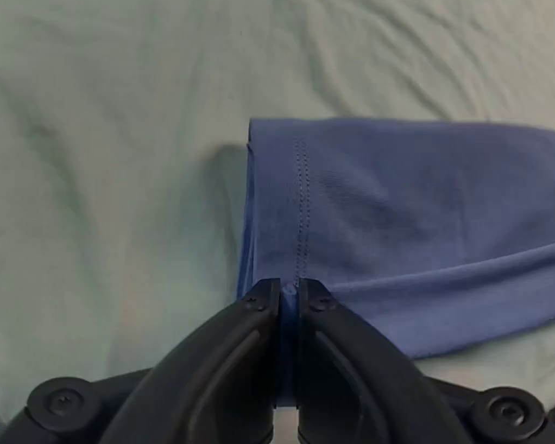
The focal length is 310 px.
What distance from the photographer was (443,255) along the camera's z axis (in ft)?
0.488

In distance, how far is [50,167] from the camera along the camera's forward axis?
13.8cm

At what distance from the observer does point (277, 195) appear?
0.461 ft

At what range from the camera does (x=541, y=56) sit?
22.5 cm

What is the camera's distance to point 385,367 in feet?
0.218

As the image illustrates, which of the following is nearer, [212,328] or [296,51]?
[212,328]

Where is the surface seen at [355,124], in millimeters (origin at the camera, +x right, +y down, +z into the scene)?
(41, -51, 153)

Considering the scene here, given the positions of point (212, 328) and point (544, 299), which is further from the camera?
point (544, 299)

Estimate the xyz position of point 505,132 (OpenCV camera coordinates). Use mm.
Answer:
(151, -52, 160)

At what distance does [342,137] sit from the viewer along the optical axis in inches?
5.90

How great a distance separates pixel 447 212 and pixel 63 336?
0.668ft

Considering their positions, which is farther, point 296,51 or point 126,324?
point 296,51

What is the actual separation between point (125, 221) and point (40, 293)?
0.196 feet

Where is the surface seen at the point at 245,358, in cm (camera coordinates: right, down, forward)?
(-0.9, 3.8, 8.1)

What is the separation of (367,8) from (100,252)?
25.4 cm

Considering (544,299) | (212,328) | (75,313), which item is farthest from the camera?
(544,299)

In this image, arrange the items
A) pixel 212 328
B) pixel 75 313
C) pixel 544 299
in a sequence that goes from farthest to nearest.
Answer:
pixel 544 299 > pixel 75 313 > pixel 212 328

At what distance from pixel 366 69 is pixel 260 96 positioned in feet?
0.249

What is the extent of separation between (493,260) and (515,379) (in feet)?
0.266

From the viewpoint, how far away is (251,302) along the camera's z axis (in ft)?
0.326

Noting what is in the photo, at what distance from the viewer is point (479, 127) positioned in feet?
0.521

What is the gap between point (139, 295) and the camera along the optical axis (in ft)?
0.424
